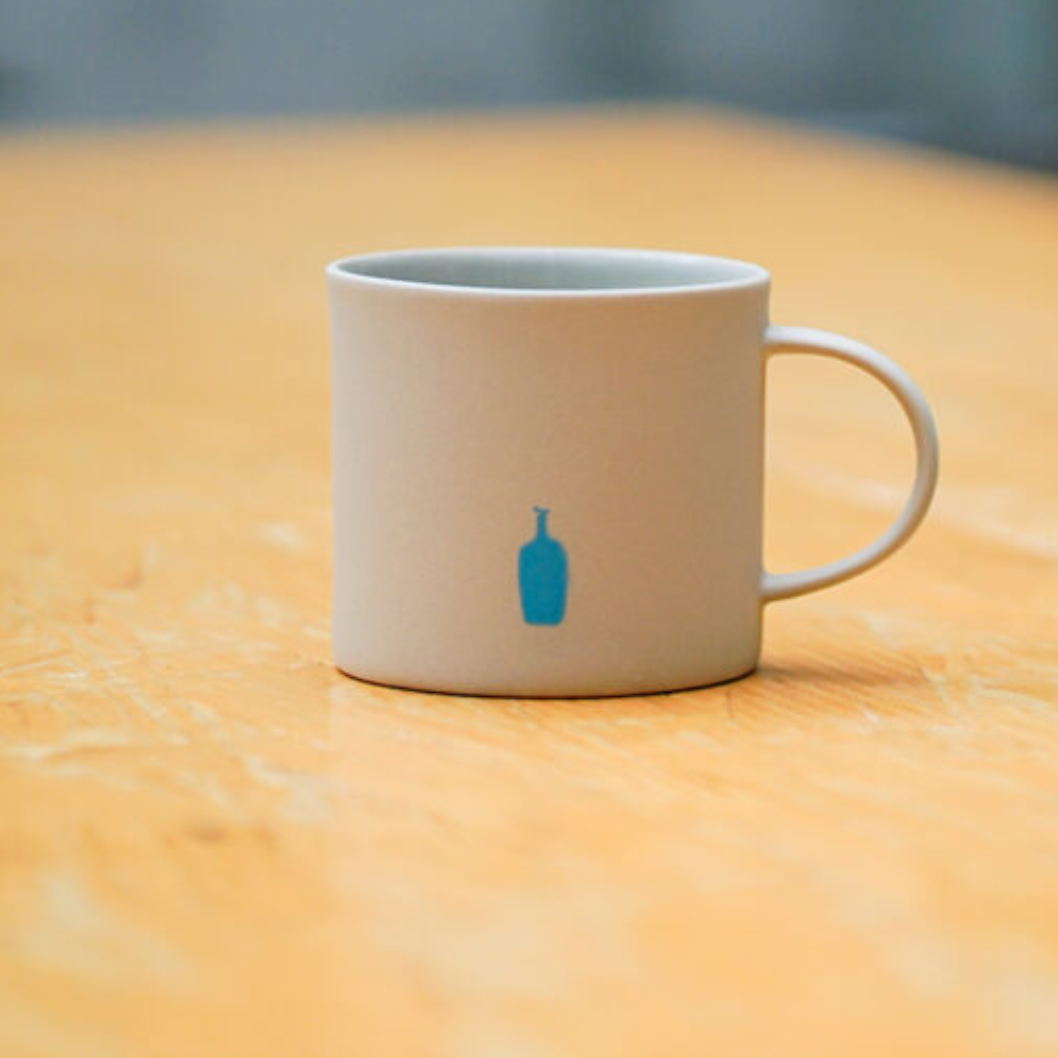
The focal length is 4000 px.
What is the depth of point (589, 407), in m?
0.717
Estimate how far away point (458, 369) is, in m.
0.717
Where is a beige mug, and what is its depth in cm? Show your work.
Location: (563, 468)
Opposite edges: (336, 475), (936, 456)
Apparent span = √((936 - 336)² + (475 - 456)²) = 600 px
Real span ≈ 10.9 cm
Depth = focal length × real span / apparent span = 4000 × 10.9 / 600 = 72.7 cm
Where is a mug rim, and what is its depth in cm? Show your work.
Location: (540, 253)
Opposite edges: (325, 266), (766, 275)
Apparent span = √((766 - 325)² + (275 - 266)²) = 441 px
Real span ≈ 8.4 cm
Depth = focal length × real span / apparent span = 4000 × 8.4 / 441 = 76.2 cm
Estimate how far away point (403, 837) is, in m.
0.641
